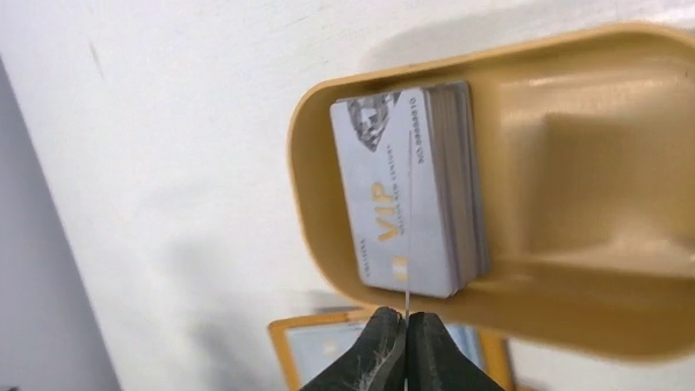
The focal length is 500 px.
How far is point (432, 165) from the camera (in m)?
0.195
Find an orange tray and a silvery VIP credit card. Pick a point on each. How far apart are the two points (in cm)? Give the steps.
Orange tray: at (623, 127), depth ≈ 17.8 cm
Silvery VIP credit card: at (380, 121), depth ≈ 20.5 cm
Offset across the image ≈ 8.9 cm
Depth offset = 20.5 - 17.8 = 2.7 cm
Distance = sqrt(offset across the image^2 + depth offset^2) = sqrt(8.9^2 + 2.7^2) = 9.3 cm
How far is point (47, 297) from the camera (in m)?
0.669
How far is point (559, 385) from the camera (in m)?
0.231
